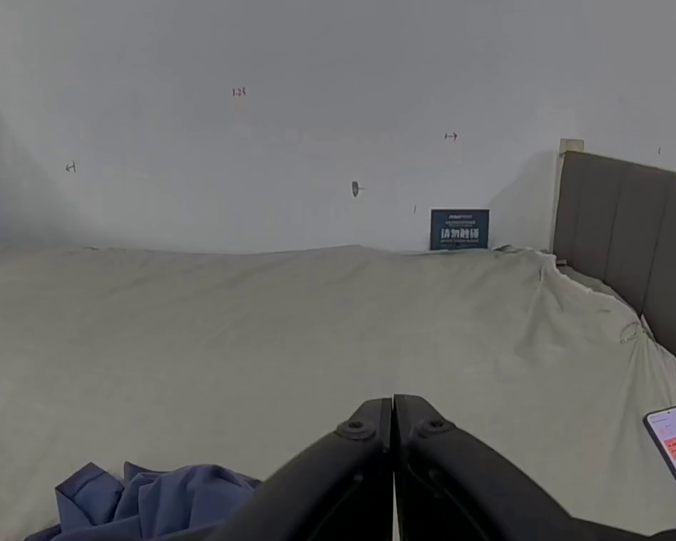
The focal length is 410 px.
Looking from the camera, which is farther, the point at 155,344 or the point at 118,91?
the point at 118,91

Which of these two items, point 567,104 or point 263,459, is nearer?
point 263,459

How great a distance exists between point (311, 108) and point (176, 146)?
1.413 ft

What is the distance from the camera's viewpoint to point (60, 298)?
0.83 meters

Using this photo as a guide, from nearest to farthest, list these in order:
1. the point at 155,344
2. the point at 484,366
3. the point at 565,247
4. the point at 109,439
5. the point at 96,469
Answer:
the point at 96,469 < the point at 109,439 < the point at 484,366 < the point at 155,344 < the point at 565,247

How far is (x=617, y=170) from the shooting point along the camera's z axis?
691 mm

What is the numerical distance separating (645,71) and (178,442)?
1.51 metres

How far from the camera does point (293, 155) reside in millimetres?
1125

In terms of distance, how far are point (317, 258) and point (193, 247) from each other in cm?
43.0

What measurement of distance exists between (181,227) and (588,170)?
3.833 feet

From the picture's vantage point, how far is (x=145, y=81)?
3.528ft

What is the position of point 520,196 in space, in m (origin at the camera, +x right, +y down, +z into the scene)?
(0.544, -0.216, 1.111)

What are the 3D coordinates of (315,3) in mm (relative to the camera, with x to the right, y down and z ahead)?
(-87, -736, 966)

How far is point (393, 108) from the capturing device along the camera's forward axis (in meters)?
1.06

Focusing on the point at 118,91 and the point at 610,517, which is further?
the point at 118,91

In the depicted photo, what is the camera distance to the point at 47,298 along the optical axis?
825 mm

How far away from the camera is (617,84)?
95.1cm

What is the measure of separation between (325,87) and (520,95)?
56.7cm

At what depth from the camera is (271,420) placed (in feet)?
1.67

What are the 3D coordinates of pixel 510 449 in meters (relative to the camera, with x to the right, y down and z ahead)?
(0.196, 0.219, 0.425)

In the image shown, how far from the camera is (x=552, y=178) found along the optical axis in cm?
108.3

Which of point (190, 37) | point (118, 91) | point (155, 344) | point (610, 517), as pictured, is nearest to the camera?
point (610, 517)

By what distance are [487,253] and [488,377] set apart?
1.903 ft
